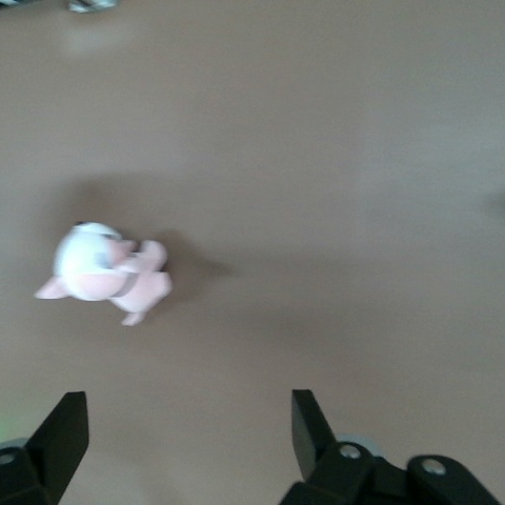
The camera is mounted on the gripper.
Prompt: Where along the depth axis is the toy at x=98, y=267, counting from the camera, in cm? Roughly is fine.
Response: 56 cm.

Prompt: How far should you strafe to line up with the toy at x=98, y=267, in cm? Roughly is fine.
Response: 15 cm to the left.

